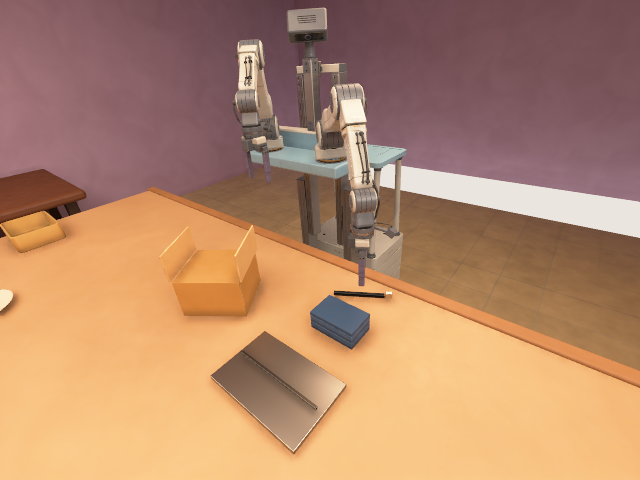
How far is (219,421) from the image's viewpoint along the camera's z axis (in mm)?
665

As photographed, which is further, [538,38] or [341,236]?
[538,38]

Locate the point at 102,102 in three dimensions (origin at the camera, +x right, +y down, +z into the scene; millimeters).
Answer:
(-2451, -1550, 3481)

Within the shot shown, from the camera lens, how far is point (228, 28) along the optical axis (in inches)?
171.87

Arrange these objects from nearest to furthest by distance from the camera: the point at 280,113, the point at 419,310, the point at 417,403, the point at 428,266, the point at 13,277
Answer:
1. the point at 417,403
2. the point at 419,310
3. the point at 13,277
4. the point at 428,266
5. the point at 280,113

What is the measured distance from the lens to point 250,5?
4.525 metres

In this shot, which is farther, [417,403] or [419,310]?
[419,310]

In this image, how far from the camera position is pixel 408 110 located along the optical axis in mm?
4672

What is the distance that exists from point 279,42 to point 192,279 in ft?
17.679

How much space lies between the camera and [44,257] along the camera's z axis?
4.338ft

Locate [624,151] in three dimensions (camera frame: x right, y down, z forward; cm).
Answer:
(334.1, -97.1, 338.8)

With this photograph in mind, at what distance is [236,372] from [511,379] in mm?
646

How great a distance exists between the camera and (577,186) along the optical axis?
12.390 feet

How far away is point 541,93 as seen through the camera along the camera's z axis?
3.621m

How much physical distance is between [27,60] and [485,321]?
14.164 ft

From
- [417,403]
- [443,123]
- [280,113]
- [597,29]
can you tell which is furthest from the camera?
[280,113]

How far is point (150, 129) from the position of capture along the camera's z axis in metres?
3.942

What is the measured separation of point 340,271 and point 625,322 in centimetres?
214.6

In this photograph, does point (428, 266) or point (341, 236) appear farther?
point (428, 266)

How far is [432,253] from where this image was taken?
2.823 m

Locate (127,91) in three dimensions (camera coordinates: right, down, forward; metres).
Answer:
(-2.267, -1.749, 3.637)

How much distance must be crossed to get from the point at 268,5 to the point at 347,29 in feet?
4.174

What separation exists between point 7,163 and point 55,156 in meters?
0.387
